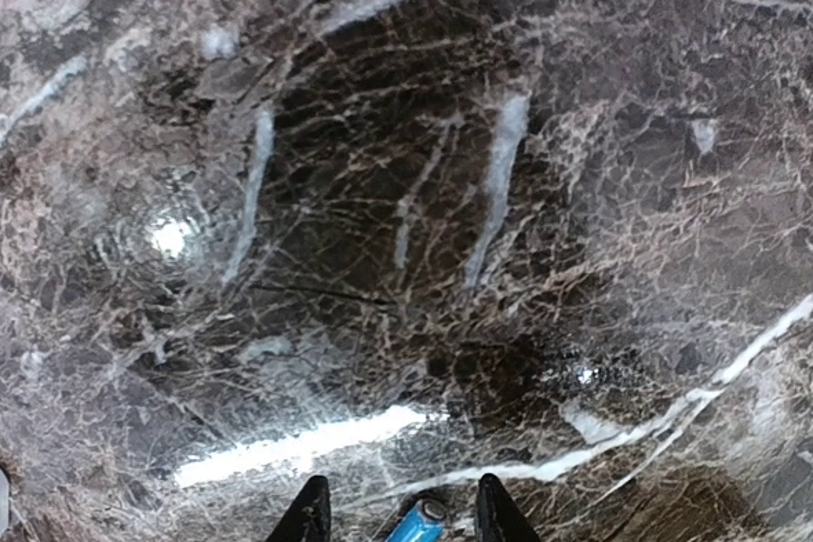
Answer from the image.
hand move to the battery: right: 0.5 centimeters; down: 2.5 centimeters; forward: 0.7 centimeters
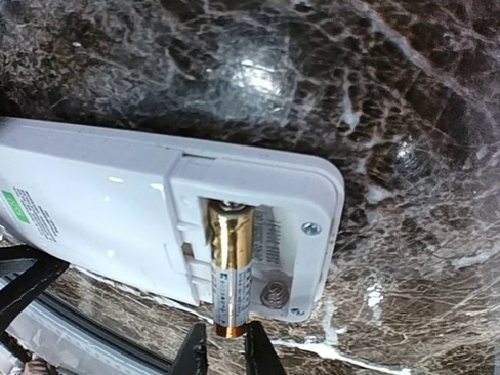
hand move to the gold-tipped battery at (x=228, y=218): right: 0.0 centimeters; up: 4.3 centimeters; back: 0.0 centimeters
